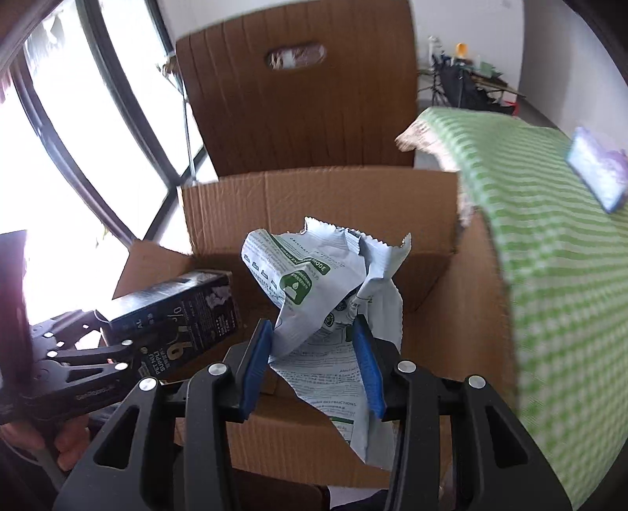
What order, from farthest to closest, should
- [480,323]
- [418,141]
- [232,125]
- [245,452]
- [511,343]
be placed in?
[232,125]
[418,141]
[245,452]
[480,323]
[511,343]

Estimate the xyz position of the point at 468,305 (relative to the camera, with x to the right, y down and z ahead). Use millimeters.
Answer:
(132, 38, 171)

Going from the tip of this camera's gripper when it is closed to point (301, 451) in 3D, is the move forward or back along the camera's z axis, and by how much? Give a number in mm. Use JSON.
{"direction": "forward", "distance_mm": 29}

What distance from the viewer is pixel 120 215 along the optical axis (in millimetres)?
1137

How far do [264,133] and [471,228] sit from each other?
1.182 feet

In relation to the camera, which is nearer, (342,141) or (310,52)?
(310,52)

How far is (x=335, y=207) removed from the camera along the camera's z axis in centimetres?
22.6

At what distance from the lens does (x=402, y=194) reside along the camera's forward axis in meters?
0.21

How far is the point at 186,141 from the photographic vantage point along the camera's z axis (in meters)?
1.61

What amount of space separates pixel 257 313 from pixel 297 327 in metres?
0.31

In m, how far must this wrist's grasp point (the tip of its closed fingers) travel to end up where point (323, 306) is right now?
0.03

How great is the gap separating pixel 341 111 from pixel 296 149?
0.356ft

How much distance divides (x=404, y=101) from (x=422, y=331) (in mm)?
359

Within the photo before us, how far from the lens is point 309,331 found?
109 millimetres

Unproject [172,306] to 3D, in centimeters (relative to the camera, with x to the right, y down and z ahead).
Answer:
(-11.4, 3.8, 17.1)

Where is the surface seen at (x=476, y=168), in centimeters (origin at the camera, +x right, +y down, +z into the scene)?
(13.9, -7.7, 16.0)

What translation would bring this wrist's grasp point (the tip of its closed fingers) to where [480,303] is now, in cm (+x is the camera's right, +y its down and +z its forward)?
(12.3, -0.5, 1.7)

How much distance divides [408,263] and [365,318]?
15.6cm

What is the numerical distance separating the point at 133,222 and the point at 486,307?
1722 mm

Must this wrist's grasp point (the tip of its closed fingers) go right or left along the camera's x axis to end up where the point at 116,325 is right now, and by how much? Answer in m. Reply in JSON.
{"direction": "left", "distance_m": 0.130}

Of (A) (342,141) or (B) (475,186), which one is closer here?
(B) (475,186)

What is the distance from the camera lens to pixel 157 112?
1231 mm

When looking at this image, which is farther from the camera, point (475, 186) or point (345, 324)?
point (475, 186)

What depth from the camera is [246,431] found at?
0.555 ft

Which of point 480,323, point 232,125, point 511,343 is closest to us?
point 511,343

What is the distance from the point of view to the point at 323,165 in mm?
422

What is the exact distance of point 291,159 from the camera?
0.42m
